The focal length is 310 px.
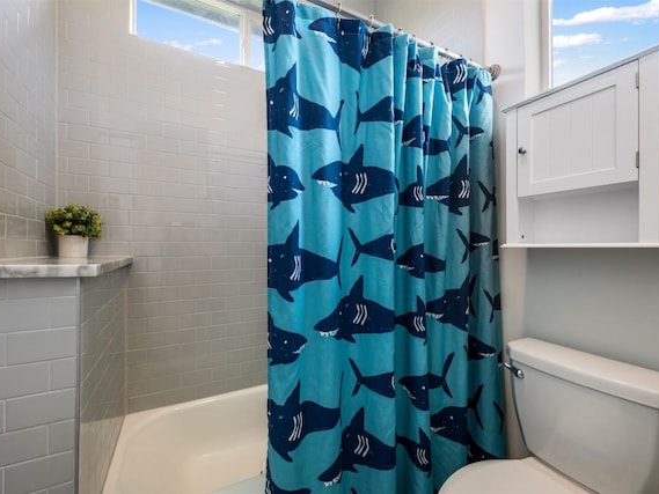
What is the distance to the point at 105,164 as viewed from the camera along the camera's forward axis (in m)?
1.46

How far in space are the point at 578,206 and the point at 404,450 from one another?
1.06m

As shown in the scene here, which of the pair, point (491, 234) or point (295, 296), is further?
point (491, 234)

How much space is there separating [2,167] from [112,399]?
35.4 inches

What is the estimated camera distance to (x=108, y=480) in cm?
105

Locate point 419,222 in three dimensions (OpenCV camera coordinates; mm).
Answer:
(310, -84, 1081)

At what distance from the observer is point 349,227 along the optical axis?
1.02 m

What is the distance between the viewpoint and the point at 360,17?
103 cm

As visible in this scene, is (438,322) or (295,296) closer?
(295,296)

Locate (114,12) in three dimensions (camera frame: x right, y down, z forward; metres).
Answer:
(-1.03, -1.12, 1.47)

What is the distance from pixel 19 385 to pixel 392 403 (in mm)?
953

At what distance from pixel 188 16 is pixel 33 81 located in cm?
95

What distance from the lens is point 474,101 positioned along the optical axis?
4.28 feet

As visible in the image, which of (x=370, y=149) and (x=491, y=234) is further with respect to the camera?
(x=491, y=234)

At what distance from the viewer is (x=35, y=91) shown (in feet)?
3.81

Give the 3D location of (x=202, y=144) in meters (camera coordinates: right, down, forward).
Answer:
(-0.69, -0.56, 1.67)

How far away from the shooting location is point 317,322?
3.11 ft

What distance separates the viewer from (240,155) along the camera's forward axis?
1777mm

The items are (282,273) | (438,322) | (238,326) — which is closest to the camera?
(282,273)

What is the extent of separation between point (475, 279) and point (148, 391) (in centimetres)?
165

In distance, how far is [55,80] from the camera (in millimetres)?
1357

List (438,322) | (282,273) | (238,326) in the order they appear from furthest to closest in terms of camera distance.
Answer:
(238,326)
(438,322)
(282,273)

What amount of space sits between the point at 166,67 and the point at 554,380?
2121 millimetres
